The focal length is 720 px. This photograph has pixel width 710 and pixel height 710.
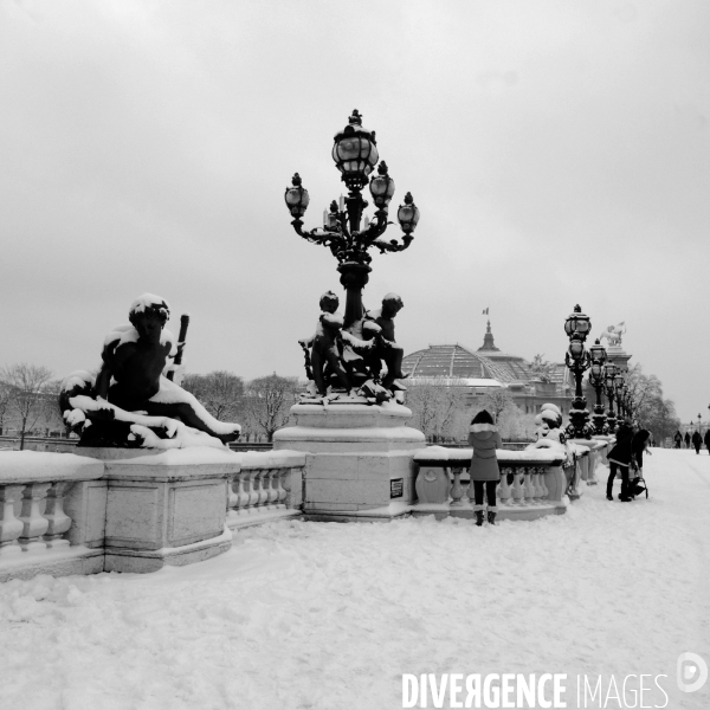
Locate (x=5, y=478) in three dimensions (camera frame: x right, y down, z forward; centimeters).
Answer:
(-263, 93, 540)

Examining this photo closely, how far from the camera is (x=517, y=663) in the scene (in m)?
4.25

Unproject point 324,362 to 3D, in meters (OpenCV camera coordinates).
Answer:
(-0.48, 0.12, 11.33)

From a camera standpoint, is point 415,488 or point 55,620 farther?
point 415,488

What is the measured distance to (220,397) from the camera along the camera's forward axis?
77.6 m

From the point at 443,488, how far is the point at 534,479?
1.86 meters

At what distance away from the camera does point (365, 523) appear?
9750 millimetres

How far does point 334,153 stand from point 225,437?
6173 mm

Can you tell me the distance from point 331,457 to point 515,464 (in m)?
2.91

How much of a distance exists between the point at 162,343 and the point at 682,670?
4.95m

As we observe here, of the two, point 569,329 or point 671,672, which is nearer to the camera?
point 671,672

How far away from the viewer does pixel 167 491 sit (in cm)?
623

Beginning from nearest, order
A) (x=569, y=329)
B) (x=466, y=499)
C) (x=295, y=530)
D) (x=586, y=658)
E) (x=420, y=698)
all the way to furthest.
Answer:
(x=420, y=698) → (x=586, y=658) → (x=295, y=530) → (x=466, y=499) → (x=569, y=329)

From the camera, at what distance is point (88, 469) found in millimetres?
6102

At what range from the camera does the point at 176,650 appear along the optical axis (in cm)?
418

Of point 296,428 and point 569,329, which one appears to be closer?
point 296,428

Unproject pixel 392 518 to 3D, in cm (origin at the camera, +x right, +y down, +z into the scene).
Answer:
(52, 227, 995)

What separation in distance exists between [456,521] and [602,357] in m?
24.3

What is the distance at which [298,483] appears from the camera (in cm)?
1027

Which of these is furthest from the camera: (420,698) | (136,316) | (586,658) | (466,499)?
(466,499)

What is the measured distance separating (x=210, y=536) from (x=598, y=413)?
32.9 metres

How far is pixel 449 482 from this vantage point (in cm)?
1089

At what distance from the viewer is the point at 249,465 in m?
9.12
